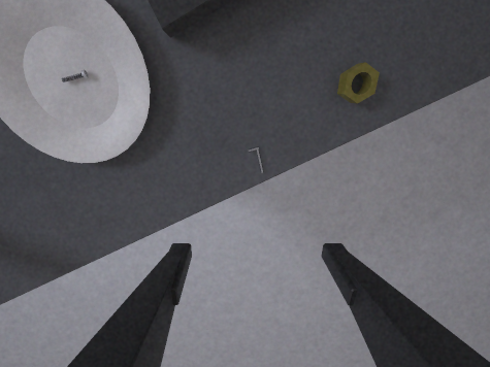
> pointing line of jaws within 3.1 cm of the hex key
yes
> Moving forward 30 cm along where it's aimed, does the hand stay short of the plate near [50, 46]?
no
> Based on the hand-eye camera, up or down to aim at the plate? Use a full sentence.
For the fingers to point right at the plate, the wrist-cam view says move up.
